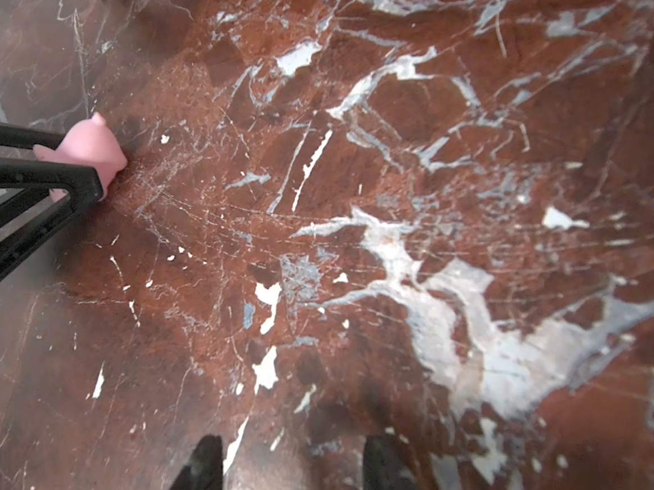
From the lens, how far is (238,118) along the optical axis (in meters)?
0.17

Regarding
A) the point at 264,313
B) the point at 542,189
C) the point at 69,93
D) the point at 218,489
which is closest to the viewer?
the point at 218,489

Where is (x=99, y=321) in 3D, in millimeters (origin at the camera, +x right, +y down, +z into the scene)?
(-105, 33, 165)

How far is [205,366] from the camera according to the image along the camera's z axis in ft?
0.44

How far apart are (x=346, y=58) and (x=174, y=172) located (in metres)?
0.09

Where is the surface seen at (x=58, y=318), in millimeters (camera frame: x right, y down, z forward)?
(-136, 35, 178)

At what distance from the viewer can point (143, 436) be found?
0.14 meters

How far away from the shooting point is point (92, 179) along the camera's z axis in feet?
0.57

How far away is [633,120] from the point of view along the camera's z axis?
0.11m

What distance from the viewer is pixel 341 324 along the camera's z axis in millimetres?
121

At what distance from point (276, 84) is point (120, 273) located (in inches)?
4.30

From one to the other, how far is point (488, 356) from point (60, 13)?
1.341 feet

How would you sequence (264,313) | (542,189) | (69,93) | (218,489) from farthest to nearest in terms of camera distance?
(69,93) > (264,313) > (542,189) > (218,489)

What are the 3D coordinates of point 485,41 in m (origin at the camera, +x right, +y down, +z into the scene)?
(0.052, -0.064, 0.132)

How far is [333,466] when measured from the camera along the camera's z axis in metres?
0.11

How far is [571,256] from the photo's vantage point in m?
0.10

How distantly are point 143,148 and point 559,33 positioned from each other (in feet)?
0.60

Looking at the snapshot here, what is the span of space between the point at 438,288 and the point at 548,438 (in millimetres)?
40

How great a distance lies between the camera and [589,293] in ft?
0.33

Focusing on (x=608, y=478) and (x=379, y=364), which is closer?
(x=608, y=478)

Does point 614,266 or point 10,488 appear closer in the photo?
point 614,266

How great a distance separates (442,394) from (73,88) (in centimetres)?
29.5
